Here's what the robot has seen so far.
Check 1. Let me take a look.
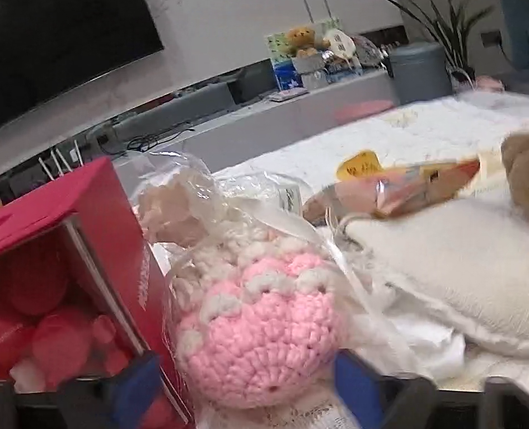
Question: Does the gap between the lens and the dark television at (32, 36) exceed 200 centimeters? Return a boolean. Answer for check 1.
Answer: false

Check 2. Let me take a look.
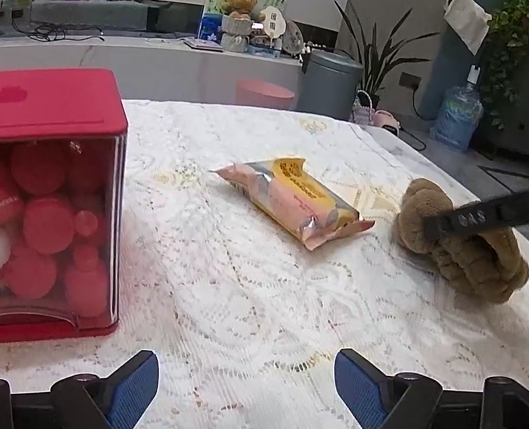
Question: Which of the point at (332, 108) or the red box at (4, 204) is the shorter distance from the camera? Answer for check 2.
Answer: the red box at (4, 204)

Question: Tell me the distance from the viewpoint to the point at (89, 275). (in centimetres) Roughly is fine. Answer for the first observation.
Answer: ~16 centimeters

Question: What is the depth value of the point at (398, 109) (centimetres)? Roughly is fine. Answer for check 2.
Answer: ~256 centimeters

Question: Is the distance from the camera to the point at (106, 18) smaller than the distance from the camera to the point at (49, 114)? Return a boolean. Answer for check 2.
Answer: false

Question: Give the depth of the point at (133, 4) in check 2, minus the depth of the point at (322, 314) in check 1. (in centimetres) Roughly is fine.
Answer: 150 centimeters

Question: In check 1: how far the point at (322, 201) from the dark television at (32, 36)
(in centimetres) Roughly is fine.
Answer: ~173 centimeters

